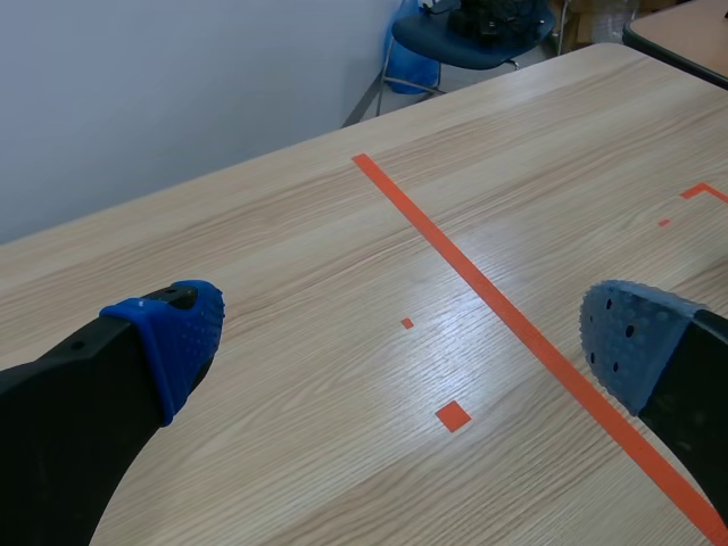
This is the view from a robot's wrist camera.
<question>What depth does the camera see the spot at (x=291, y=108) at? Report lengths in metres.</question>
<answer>approx. 1.308 metres</answer>
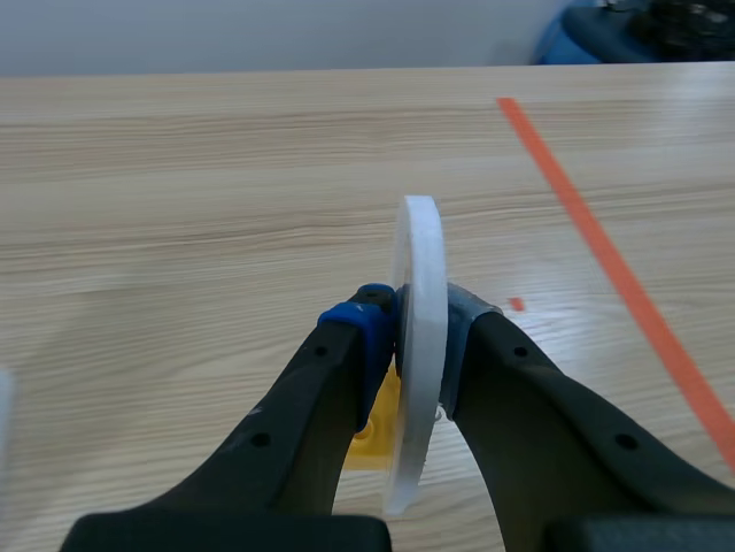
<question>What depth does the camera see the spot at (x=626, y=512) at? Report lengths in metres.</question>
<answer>approx. 0.070 metres</answer>
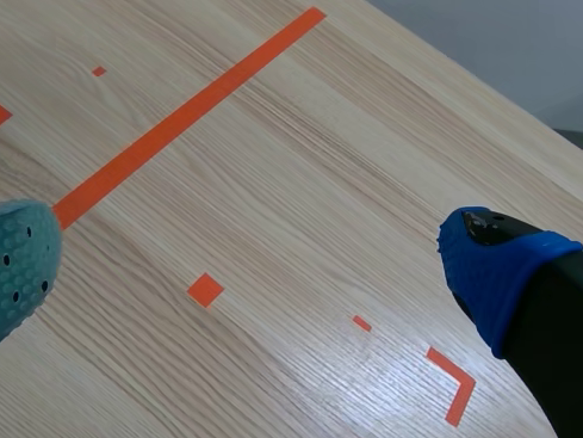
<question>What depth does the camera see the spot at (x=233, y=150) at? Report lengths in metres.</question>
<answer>approx. 0.398 metres</answer>
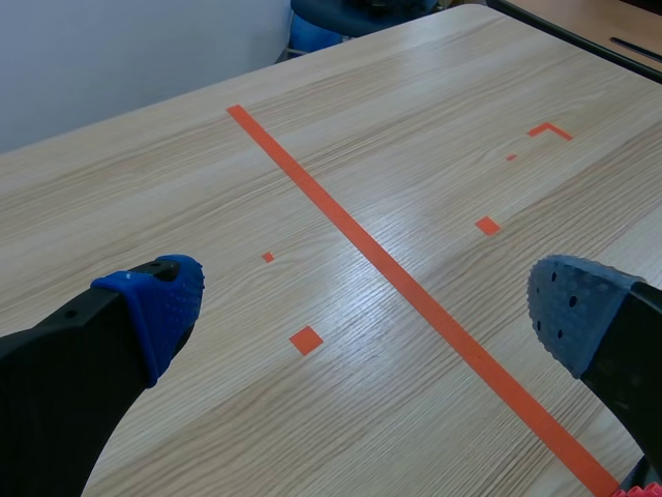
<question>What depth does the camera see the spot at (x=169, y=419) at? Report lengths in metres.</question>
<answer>approx. 0.285 metres</answer>
